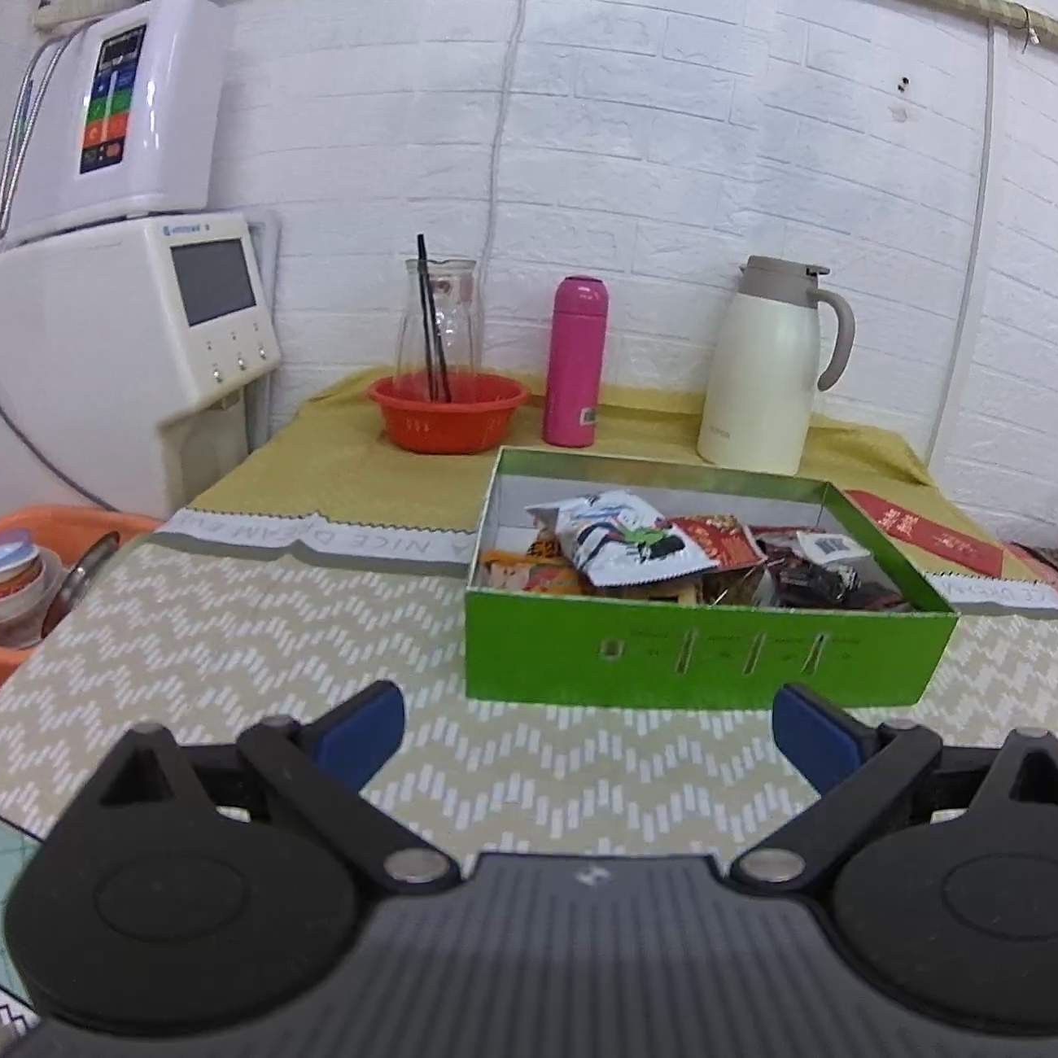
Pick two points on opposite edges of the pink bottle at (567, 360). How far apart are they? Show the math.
True size ≈ 6.3 cm
Opposite edges: (548, 359), (602, 364)
Size in the image = √((602 − 548)² + (364 − 359)²) = 54 px
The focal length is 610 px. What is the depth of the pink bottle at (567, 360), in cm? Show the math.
Depth = focal length × true size / size in the image = 610 × 6.3 / 54 = 71.2 cm
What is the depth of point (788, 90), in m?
0.599
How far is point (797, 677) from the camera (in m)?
0.319
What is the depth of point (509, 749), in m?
0.284
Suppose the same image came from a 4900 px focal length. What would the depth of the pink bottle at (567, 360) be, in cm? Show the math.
Depth = focal length × true size / size in the image = 4900 × 6.3 / 54 = 571.7 cm
